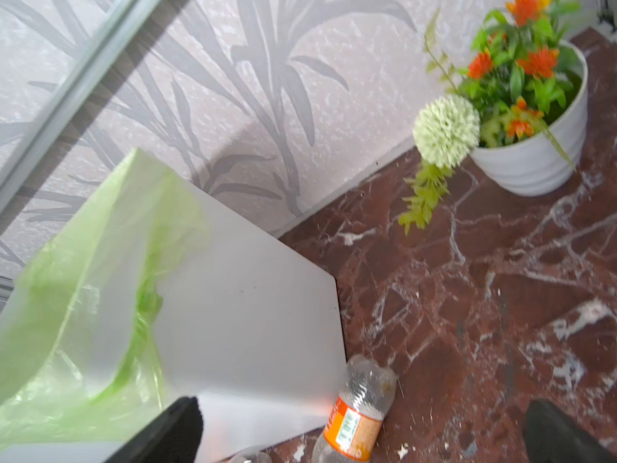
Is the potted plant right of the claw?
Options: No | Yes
Yes
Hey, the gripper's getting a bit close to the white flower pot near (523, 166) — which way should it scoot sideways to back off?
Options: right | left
left
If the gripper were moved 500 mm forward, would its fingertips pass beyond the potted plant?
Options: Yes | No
Yes
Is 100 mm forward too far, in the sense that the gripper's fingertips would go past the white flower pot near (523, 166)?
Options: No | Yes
No
